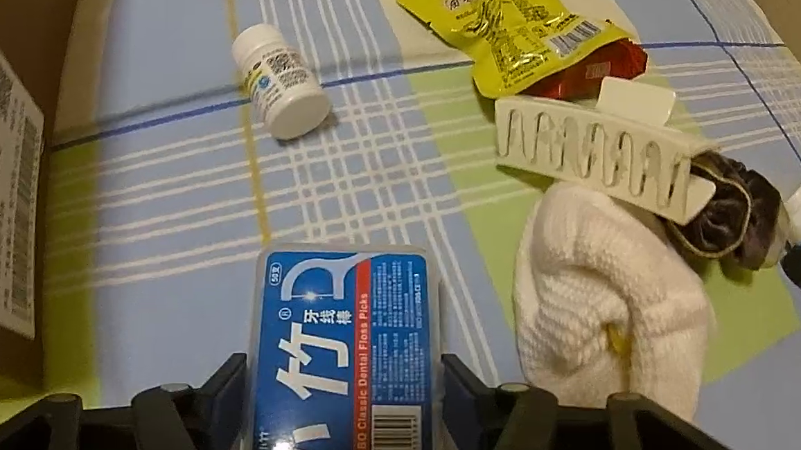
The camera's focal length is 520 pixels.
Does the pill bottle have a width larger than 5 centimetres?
No
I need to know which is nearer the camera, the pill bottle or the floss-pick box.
It looks like the floss-pick box is nearer.
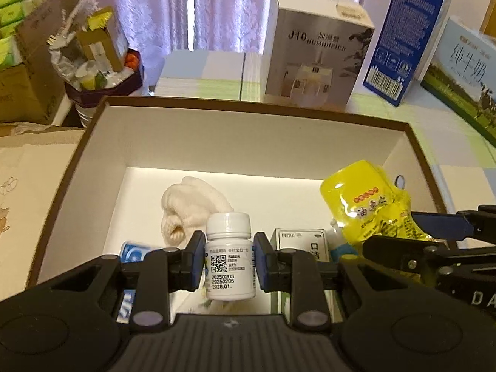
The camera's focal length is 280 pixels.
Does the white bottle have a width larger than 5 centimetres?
No
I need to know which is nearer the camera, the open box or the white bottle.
It looks like the white bottle is nearer.
